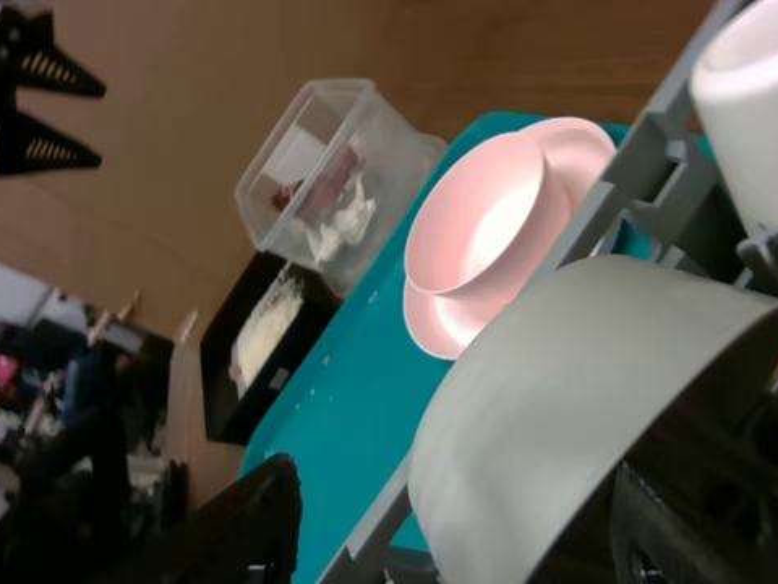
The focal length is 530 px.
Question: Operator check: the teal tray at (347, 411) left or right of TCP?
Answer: left

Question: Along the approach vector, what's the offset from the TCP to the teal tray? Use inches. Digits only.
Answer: 10.8

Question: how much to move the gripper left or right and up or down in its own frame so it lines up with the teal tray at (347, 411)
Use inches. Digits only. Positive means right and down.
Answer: (-3.4, 7.7)

